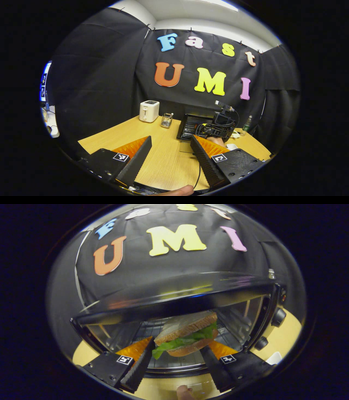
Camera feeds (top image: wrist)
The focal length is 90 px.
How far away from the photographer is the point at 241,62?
0.700 m

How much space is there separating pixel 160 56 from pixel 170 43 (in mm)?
240

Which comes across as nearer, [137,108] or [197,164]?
[197,164]

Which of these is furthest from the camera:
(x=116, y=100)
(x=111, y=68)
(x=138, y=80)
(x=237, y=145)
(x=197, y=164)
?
(x=138, y=80)

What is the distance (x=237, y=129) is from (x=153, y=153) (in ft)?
2.519

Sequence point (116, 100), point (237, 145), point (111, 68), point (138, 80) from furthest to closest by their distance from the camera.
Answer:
point (138, 80) → point (116, 100) → point (111, 68) → point (237, 145)

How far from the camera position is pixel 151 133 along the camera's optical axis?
0.479m

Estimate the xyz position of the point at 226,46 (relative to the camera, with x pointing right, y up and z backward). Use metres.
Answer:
(0.668, 0.770, -0.745)

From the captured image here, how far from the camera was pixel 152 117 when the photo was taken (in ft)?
2.035

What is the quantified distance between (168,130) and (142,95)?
587 millimetres

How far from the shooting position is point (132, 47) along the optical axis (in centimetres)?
68.8

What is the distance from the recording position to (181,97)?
0.858m

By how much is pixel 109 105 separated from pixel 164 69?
2.307ft

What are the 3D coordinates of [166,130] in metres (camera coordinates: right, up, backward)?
(-0.047, -0.229, -0.550)

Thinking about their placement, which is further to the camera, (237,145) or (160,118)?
(160,118)

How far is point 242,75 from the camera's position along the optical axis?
0.731m

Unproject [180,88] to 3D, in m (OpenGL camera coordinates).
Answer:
(0.067, 0.134, -0.858)

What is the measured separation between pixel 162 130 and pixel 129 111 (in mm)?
559

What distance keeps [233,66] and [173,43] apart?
0.766m

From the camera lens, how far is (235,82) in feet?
2.491

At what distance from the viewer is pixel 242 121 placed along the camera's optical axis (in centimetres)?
75.0

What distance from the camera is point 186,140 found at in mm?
446
